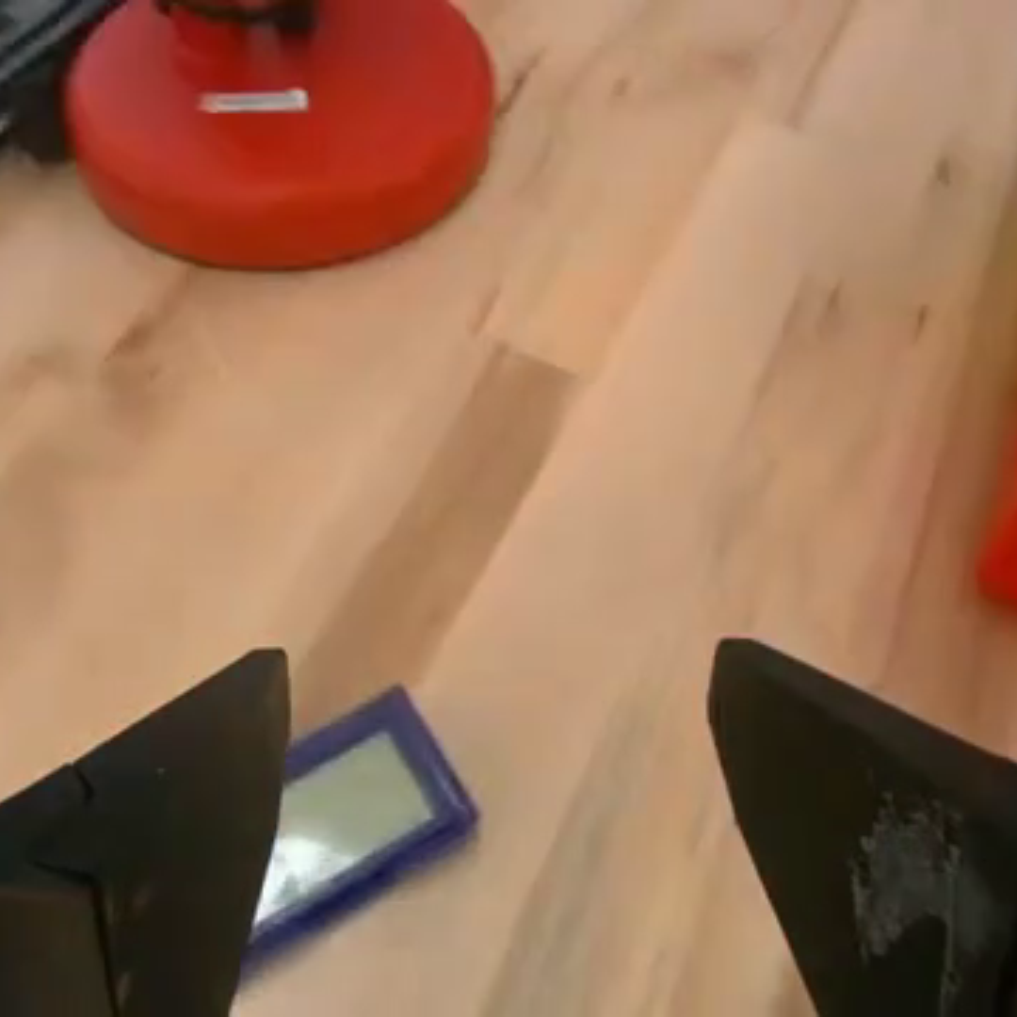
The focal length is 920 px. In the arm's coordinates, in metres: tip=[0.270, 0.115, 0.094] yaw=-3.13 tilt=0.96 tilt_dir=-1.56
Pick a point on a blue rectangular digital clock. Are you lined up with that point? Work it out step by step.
Blue rectangular digital clock: at (379, 809)
Where the gripper would land if lowered straight down: (477, 886)
Error right in the picture ≈ -0.021 m
Error up in the picture ≈ 0.012 m
Picture right, in the arm's axes = (cos(yaw), sin(yaw)) = (cos(-3.13), sin(-3.13)) = (-1.000, -0.012)
Picture up, in the arm's axes = (-sin(yaw), cos(yaw)) = (0.012, -1.000)
Move = error right × picture right + error up × picture up = -0.021 × (-1.000, -0.012) + 0.012 × (0.012, -1.000) = (0.021, -0.012) m
New position = tip + move = (0.270, 0.115) + (0.021, -0.012) = (0.291, 0.103) m
Distance to move = √(0.021² + (-0.012)²) = 0.024 m
Lined up (within 0.02 m)? 0.024 ≥ 0.02, so no
